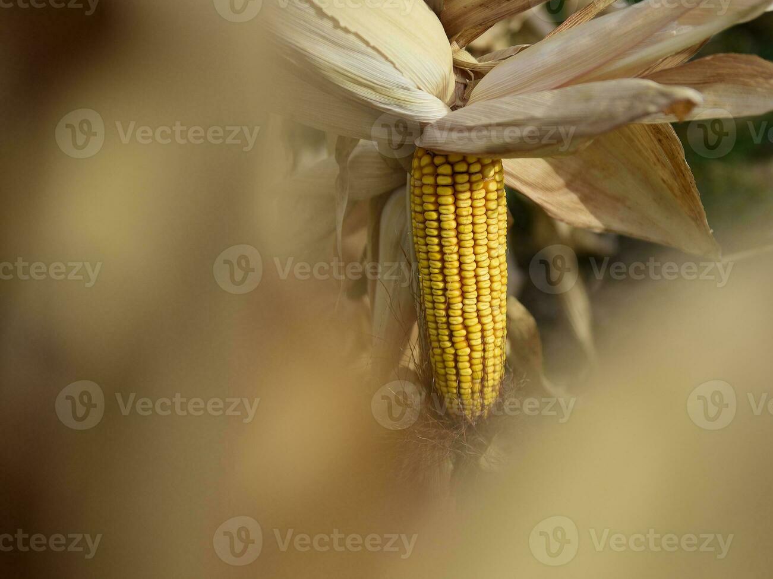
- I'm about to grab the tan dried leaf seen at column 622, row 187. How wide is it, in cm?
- About 6.3 cm
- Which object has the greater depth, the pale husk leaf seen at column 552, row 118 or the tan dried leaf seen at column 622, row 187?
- The tan dried leaf
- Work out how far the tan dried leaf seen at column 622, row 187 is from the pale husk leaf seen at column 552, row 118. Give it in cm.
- About 12.0 cm
